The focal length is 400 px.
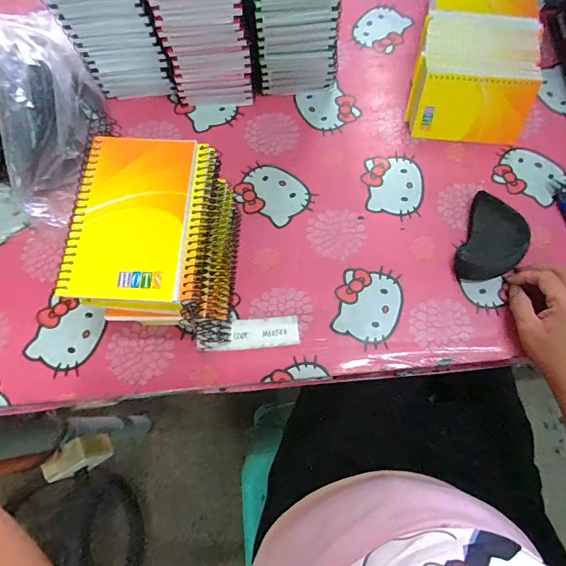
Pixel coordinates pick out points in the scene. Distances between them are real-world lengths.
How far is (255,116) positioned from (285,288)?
0.761ft

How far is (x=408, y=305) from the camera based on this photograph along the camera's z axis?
0.431 m

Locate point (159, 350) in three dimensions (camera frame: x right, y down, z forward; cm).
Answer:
(-12.6, 7.0, 43.3)

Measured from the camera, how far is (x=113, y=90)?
0.511 meters

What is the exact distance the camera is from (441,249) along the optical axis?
0.444m

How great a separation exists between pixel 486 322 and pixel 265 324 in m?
0.239

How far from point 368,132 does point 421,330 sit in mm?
256

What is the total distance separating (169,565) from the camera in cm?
111.7

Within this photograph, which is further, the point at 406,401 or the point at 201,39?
the point at 406,401

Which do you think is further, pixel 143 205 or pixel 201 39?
pixel 201 39

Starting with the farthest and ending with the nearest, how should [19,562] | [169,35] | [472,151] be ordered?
1. [472,151]
2. [169,35]
3. [19,562]

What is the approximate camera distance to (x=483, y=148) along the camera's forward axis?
47.3cm

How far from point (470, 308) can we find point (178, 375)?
320mm

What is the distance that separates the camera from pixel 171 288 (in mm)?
291

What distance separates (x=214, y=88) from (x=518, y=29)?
357 mm

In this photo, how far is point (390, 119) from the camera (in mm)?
501

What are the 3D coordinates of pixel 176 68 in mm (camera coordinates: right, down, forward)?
(-121, -250, 466)

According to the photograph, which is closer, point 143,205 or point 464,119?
point 143,205

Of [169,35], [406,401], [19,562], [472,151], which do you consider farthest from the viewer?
[406,401]

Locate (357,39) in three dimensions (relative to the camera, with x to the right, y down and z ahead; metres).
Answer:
(0.106, -0.340, 0.538)

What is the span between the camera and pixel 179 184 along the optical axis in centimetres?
31.0

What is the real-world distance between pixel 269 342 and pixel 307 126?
0.911 ft

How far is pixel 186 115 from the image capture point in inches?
20.39
